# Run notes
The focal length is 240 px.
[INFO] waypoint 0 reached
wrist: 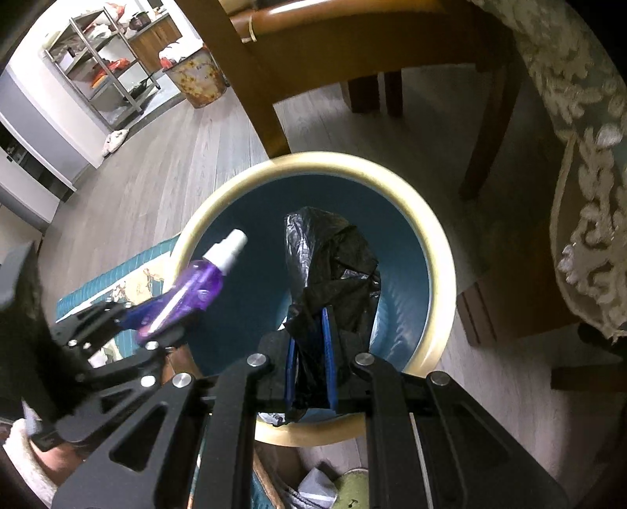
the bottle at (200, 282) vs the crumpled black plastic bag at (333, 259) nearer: The crumpled black plastic bag
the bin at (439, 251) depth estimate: 15.8 centimetres
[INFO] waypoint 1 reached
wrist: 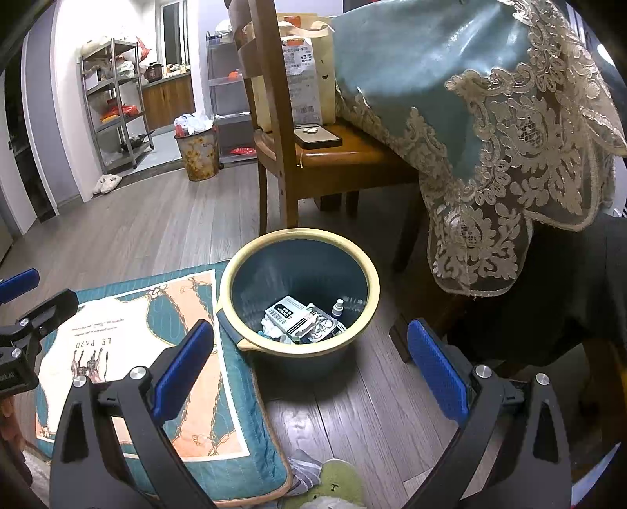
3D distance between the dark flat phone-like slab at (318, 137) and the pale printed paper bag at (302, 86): 15.1 centimetres
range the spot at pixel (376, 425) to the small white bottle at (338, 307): 28.7 centimetres
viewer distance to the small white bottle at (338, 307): 51.6 centimetres
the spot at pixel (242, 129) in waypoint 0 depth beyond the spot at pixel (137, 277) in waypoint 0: 46.4 centimetres
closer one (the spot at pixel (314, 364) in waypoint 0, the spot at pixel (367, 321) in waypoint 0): The spot at pixel (314, 364) in waypoint 0
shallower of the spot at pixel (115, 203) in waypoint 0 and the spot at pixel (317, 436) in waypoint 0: The spot at pixel (317, 436) in waypoint 0
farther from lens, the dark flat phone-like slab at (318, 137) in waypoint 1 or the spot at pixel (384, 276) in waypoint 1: The spot at pixel (384, 276) in waypoint 1
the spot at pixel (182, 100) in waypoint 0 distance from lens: 110.2 centimetres
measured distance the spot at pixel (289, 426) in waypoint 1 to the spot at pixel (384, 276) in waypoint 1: 51.3 centimetres
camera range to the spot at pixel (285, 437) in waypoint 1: 40.0 centimetres
